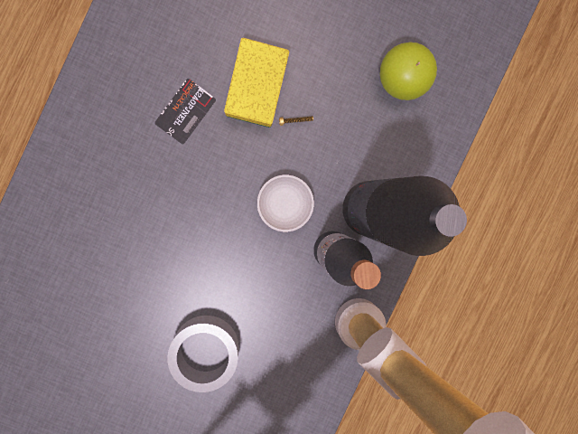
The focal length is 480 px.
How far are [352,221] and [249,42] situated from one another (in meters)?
0.298

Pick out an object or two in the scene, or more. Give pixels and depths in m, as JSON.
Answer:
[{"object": "card", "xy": [185, 111], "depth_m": 0.728}, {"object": "bottle", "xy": [346, 260], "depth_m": 0.578}, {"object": "sponge", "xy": [256, 82], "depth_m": 0.696}]

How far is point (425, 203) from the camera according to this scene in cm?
47.9

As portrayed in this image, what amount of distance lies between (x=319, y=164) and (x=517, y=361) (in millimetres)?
1195

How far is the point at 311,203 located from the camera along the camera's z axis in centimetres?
72.6

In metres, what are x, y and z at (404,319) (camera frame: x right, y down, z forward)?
(0.364, 0.324, 1.517)

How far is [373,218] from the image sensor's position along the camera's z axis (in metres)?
0.564

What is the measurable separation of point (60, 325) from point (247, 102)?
441mm

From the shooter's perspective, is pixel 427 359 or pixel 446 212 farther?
pixel 427 359

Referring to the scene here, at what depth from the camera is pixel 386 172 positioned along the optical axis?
75.7cm

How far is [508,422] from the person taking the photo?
1.071 feet

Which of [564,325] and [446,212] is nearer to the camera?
[446,212]

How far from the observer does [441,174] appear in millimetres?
764

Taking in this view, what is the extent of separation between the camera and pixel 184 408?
75.3 centimetres

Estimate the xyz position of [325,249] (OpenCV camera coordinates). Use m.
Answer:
(0.050, 0.044, 0.654)

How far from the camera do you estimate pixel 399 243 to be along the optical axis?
1.701ft

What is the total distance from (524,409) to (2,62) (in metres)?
1.926

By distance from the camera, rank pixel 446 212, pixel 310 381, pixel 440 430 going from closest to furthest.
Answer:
pixel 440 430, pixel 446 212, pixel 310 381
